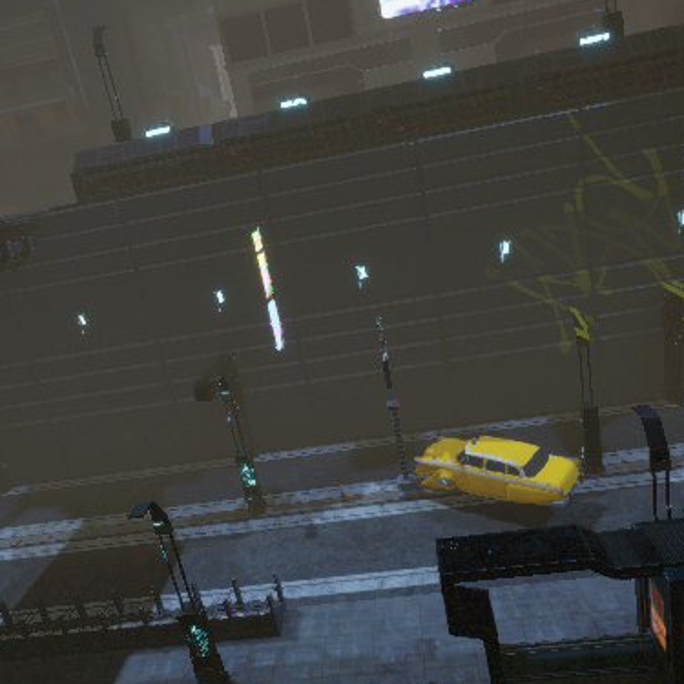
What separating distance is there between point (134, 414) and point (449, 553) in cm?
1824

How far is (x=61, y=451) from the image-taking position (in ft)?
89.5

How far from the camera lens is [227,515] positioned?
22.0 metres

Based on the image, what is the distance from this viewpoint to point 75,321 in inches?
991

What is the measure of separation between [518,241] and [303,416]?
38.1 feet

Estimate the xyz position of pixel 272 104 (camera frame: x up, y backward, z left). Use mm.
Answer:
(14681, -35766, 4279)

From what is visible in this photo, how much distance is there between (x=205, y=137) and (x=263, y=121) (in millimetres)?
2461

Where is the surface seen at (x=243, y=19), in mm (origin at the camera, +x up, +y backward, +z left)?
(19387, -34606, 5903)

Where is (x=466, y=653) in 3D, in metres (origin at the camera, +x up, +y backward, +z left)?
(-7.49, -14.20, -2.99)

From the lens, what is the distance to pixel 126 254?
23834 millimetres

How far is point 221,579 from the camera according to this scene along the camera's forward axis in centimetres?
1858

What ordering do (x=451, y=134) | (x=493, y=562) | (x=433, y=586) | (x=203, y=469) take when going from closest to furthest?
(x=493, y=562) → (x=433, y=586) → (x=451, y=134) → (x=203, y=469)

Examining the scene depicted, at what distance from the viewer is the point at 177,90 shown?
42.0m

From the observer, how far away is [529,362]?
23931mm

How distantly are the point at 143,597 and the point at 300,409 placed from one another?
9.82 metres

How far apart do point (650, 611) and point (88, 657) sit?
14.5 m

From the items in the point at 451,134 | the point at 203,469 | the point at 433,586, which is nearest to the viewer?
the point at 433,586

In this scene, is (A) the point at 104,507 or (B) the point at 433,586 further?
(A) the point at 104,507

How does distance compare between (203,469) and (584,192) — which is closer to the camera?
(584,192)

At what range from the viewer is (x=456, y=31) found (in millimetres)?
33798

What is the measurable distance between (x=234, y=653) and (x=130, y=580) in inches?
221

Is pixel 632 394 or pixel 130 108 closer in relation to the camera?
pixel 632 394

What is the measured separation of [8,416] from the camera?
26666mm
